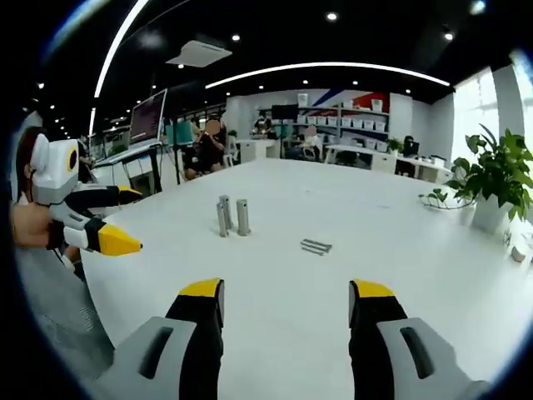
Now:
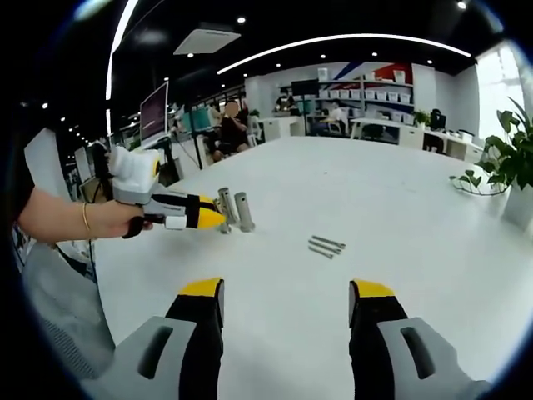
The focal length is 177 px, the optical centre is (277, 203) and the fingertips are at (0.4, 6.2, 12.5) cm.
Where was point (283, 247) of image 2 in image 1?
[279, 247]
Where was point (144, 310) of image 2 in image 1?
[144, 304]
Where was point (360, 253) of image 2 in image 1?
[345, 252]
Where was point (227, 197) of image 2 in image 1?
[227, 203]
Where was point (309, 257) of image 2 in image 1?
[302, 256]
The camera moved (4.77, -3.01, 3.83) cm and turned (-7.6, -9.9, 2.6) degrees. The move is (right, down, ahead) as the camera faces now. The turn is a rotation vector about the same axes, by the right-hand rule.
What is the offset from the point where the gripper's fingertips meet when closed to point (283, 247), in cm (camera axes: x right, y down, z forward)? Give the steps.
Match in image 1: (279, 247)
Lens distortion: small
With the camera's turn undone = (279, 247) rotated by (7.6, 9.9, -2.6) degrees = (311, 222)
Parallax in x = 311 - 283 = 28 px
Pixels from centre = 311 - 277 = 34 px
Depth = (focal length * move right - pixels from centre * move ahead) / parallax = (177 * 4.77 - 34 * 3.83) / 28 = (844.29 - 130.22) / 28 = 714.07 / 28 = 25.5 cm
Right of the camera = (x - centre x) * depth / focal length = (283 - 277) * 25.5 / 177 = 0.9 cm
Down from the camera = (y - centre y) * depth / focal length = (247 - 203) * 25.5 / 177 = 6.3 cm
Offset = (right, down, depth) - fingertips = (0.9, 6.3, 25.5) - (0.4, 6.2, 12.5) = (0.5, 0.1, 13.0) cm
Is that point where the fingertips would close? no
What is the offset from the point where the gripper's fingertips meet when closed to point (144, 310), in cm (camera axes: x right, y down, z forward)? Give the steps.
Match in image 1: (144, 304)
Lens distortion: too large to triangulate
Depth by eye ≈ 15.3 cm
Right of the camera ≈ -18.0 cm
Down from the camera ≈ 14.5 cm
Offset = (right, down, depth) - fingertips = (-18.0, 14.5, 15.3) - (0.4, 6.2, 12.5) = (-18.4, 8.3, 2.8) cm
Is that point where the fingertips would close? no
